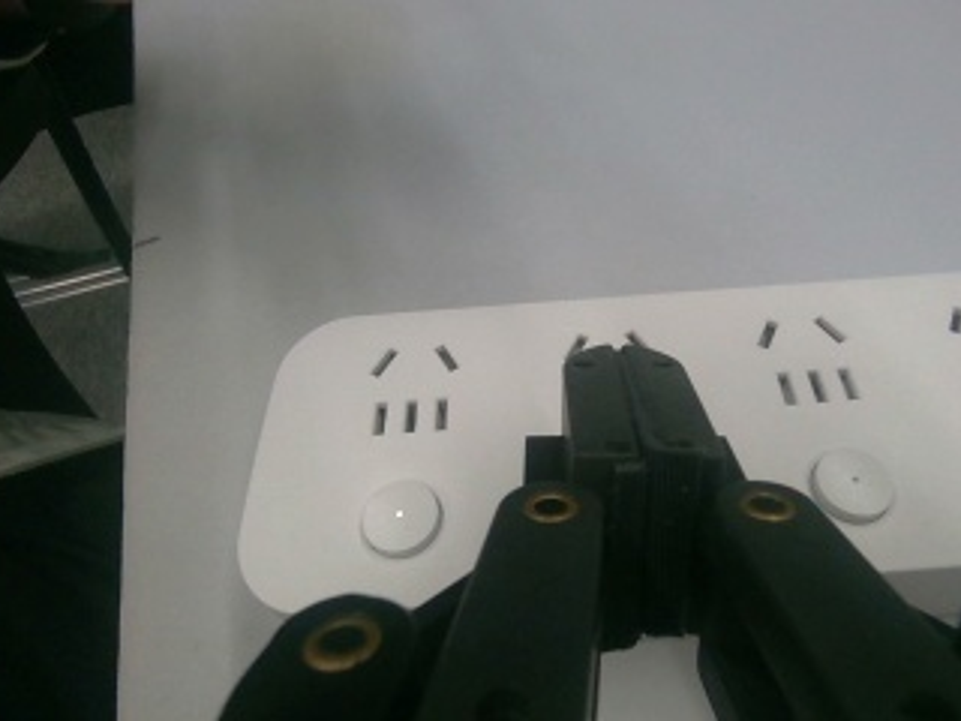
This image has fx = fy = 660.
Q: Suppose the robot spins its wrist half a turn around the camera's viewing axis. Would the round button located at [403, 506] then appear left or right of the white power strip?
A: right
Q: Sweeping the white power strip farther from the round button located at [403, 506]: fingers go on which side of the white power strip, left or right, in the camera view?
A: left
